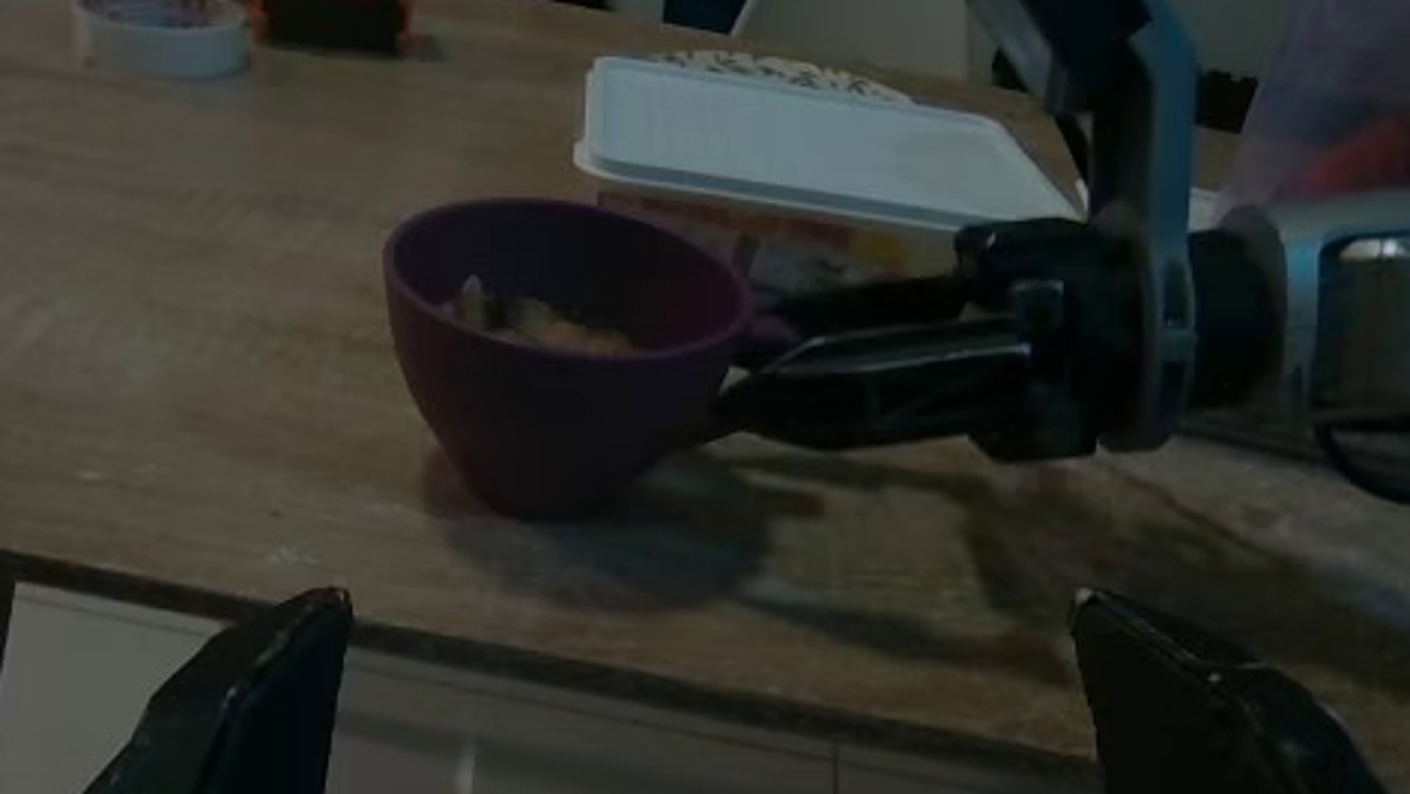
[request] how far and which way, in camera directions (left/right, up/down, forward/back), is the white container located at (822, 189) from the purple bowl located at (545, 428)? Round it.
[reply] right 9cm, up 10cm, forward 14cm
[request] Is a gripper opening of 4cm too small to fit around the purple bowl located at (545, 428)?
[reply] yes
